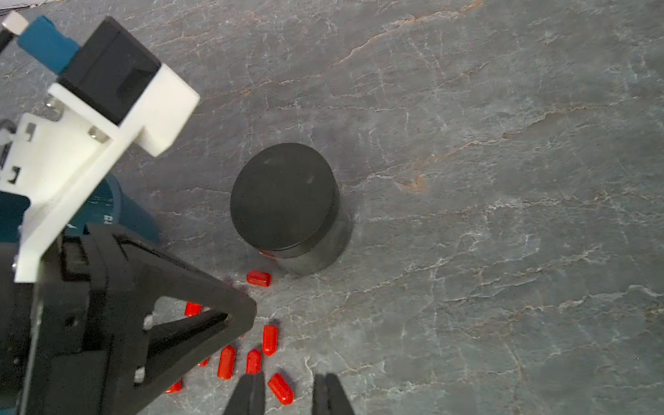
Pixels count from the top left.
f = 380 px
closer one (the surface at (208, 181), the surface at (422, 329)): surface at (422, 329)
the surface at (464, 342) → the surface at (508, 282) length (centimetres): 4.3
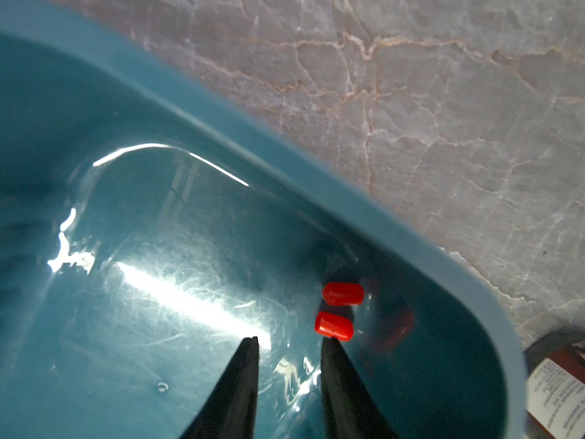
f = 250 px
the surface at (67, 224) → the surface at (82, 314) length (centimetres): 3.9
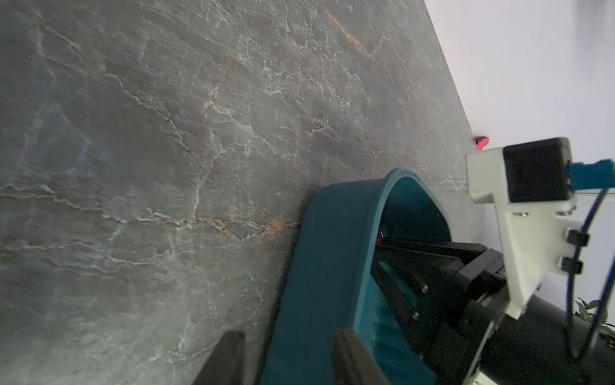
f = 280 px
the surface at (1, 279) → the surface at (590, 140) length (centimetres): 87.9
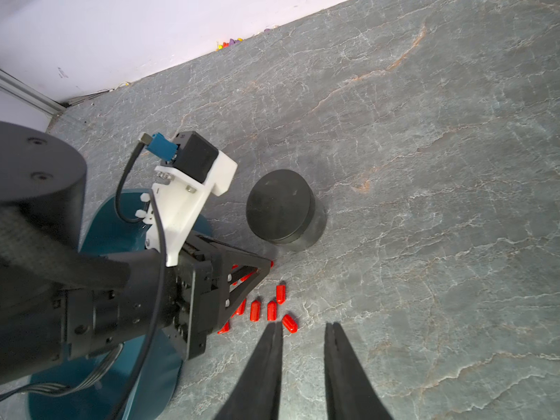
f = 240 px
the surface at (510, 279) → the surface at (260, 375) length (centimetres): 22.6
